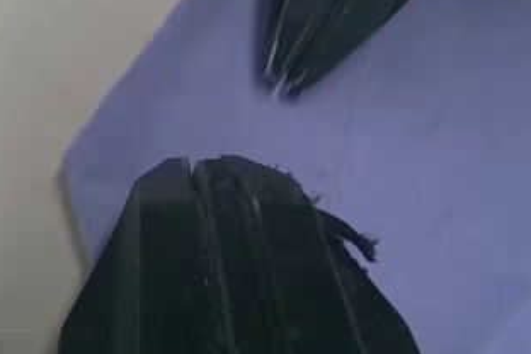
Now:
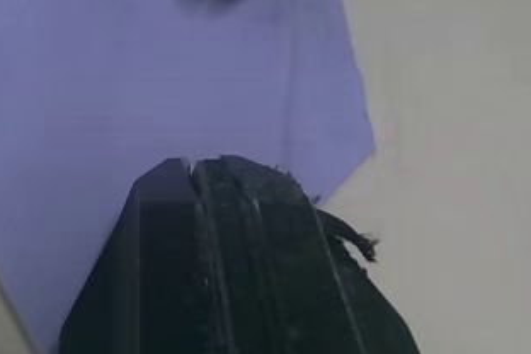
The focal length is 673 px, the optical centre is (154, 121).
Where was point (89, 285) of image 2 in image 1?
on the gripper
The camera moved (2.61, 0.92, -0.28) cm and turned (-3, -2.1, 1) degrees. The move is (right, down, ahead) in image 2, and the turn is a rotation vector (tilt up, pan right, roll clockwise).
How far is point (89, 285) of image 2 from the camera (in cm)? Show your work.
In image 1: it moves with the camera, so can't triangulate
Depth by eye ~ 7.4 cm
